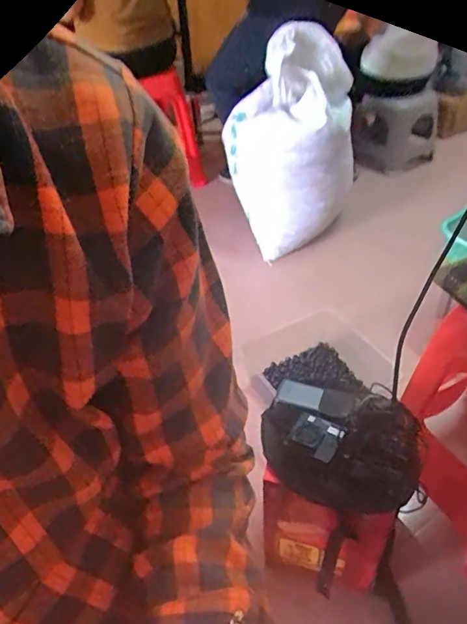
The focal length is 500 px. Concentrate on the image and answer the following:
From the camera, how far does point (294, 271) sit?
1650mm

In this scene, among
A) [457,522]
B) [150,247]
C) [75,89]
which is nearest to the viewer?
[75,89]

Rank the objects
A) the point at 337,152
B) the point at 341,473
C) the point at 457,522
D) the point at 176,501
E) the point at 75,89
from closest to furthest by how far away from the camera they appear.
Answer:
the point at 75,89 < the point at 176,501 < the point at 341,473 < the point at 457,522 < the point at 337,152

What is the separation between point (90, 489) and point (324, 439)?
21.12 inches

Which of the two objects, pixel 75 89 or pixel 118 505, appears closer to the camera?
pixel 75 89

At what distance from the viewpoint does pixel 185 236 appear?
250mm

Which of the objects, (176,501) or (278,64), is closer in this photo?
(176,501)

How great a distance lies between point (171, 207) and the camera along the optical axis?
0.777ft

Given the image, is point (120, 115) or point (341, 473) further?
point (341, 473)

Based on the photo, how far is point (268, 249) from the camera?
169.9 cm

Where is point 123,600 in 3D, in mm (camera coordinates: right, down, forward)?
(-80, 211, 364)

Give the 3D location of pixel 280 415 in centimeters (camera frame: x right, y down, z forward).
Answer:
(7.7, 17.1, 82.8)

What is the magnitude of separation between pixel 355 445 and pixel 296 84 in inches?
43.96

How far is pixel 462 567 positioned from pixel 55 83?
1.107m

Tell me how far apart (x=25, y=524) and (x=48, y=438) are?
5.7cm

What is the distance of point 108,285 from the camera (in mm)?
217

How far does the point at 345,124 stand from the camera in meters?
1.484

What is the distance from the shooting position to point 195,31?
6.270ft

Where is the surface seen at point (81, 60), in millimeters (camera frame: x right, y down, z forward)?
(-64, -105, 209)

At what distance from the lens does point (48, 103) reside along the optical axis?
0.668 feet

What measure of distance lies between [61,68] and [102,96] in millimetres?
20

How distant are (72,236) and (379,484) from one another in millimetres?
669

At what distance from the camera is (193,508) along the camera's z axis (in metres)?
0.358
